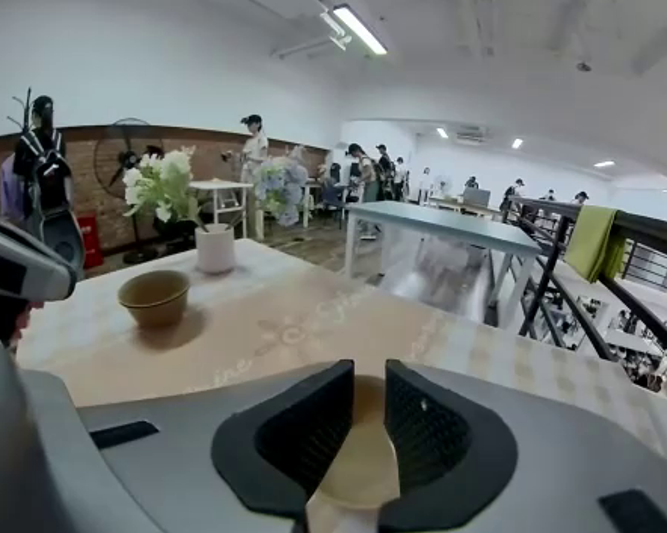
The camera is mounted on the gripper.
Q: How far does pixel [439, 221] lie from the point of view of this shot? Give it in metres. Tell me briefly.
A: The z-distance from the camera to pixel [439, 221] is 1.272 m.
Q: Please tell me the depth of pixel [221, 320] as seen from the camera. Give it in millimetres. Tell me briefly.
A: The estimated depth of pixel [221, 320] from the camera is 337 mm.
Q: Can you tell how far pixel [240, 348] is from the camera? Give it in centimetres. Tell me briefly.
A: Pixel [240, 348] appears at a camera distance of 29.1 cm.
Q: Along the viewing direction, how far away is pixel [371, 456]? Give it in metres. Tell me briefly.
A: The estimated depth of pixel [371, 456] from the camera is 0.168 m.
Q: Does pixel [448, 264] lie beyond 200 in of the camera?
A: No.
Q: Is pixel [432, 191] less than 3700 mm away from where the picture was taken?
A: No.
